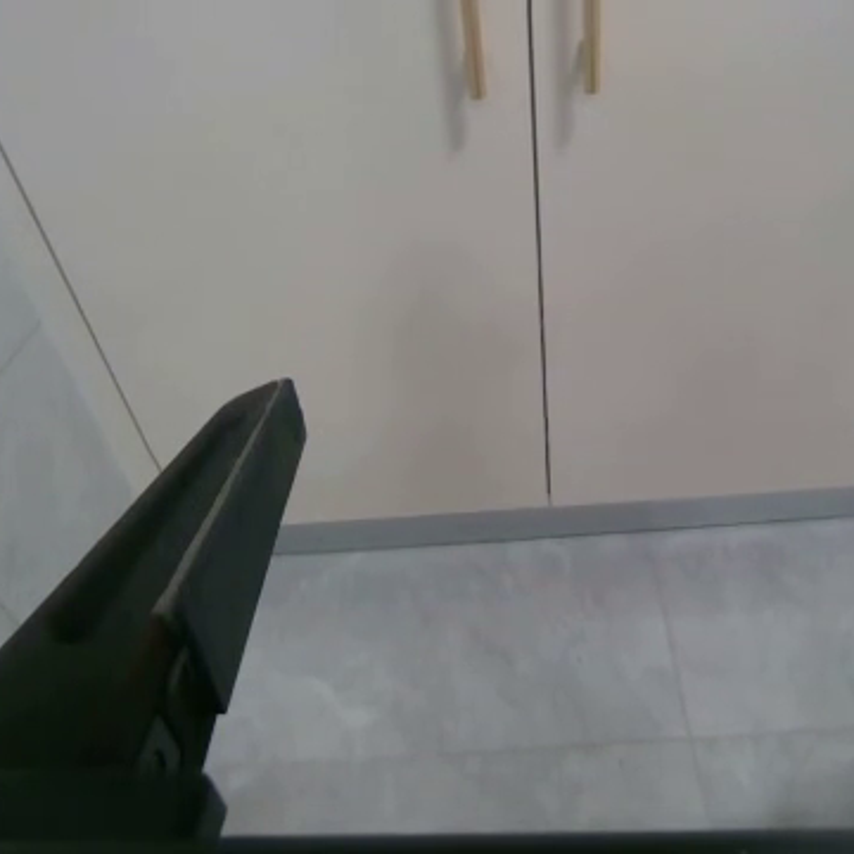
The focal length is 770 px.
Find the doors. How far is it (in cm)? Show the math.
Pixel: (368, 262)
Edge pixels: (63, 263), (534, 245)
Size in pixels = √((534 − 63)² + (263 − 245)²) = 471 px
Physical size ≈ 36.9 cm
Depth = focal length × physical size ÷ size in pixels = 770 × 36.9 ÷ 471 = 60.3 cm
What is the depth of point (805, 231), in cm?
62.0
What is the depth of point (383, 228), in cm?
59.8
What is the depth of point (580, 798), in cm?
72.0
